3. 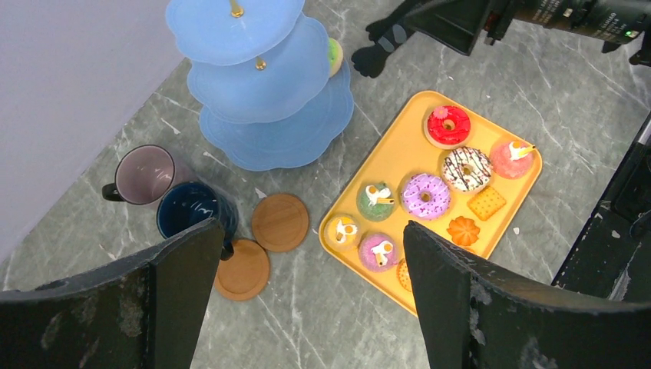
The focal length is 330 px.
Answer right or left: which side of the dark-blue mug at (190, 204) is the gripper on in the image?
Right.
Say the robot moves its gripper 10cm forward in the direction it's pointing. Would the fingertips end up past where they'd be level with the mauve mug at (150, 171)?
No.
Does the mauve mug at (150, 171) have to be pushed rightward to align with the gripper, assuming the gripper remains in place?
Yes.
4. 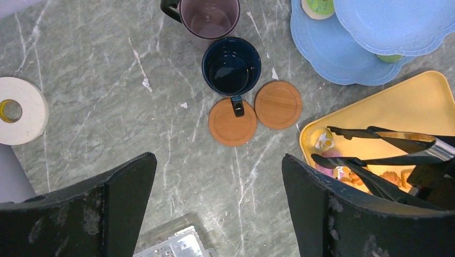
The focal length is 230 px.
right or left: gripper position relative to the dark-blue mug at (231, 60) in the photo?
Left.
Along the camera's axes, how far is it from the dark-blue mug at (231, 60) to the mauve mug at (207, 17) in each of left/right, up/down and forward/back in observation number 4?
4.2cm left, 7.3cm up, 1.2cm back.
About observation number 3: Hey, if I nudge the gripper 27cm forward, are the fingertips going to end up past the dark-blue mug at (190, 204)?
Yes.
